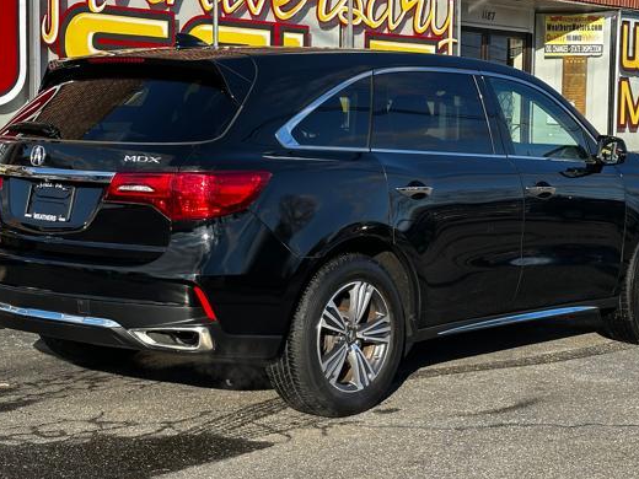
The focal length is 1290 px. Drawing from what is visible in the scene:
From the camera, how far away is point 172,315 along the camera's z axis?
18.2ft

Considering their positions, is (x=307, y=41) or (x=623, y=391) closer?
(x=623, y=391)

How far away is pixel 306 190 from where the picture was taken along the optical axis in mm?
5836

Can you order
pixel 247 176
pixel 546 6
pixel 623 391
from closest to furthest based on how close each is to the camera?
pixel 247 176
pixel 623 391
pixel 546 6

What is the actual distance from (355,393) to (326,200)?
952 millimetres

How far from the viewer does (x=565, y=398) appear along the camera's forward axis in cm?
661

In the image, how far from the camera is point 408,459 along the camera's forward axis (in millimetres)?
5399

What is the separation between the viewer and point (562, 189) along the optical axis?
732 centimetres

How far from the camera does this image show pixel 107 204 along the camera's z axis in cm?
565

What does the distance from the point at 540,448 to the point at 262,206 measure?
1601 millimetres

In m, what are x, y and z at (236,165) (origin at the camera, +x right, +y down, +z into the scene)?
(-0.36, -0.32, 5.61)

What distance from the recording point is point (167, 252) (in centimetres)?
555

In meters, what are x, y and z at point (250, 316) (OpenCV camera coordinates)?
(-0.30, 0.34, 5.66)

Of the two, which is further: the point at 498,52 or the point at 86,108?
the point at 498,52

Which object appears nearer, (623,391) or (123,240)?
(123,240)

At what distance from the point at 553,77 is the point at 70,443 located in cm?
1228

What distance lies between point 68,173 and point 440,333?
2152 millimetres

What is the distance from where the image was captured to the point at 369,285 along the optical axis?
6.17 metres

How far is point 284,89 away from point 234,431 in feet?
5.25

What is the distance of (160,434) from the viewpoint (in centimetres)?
576

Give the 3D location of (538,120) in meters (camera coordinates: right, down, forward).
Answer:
(1.27, -0.69, 7.47)

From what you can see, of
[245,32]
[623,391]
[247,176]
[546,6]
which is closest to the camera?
[247,176]

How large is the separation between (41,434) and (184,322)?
86cm
